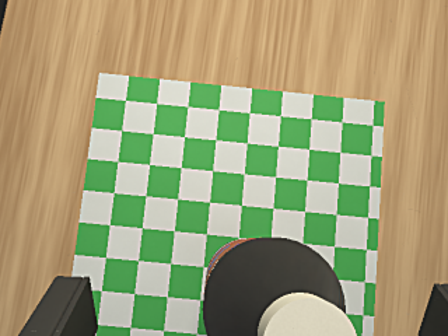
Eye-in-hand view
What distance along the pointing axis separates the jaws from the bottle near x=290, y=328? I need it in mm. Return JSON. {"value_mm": 13}
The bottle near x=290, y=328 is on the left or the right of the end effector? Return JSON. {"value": "right"}
